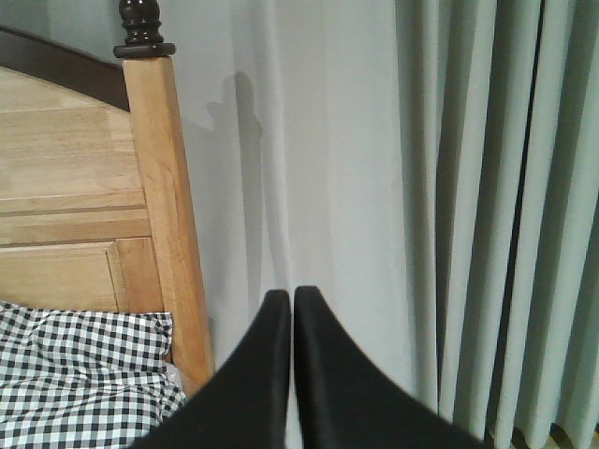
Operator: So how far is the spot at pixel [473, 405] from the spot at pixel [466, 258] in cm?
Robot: 40 cm
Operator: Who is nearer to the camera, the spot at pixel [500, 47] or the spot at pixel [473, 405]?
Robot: the spot at pixel [500, 47]
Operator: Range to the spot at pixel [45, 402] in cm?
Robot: 69 cm
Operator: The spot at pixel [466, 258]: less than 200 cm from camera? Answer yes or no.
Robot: yes
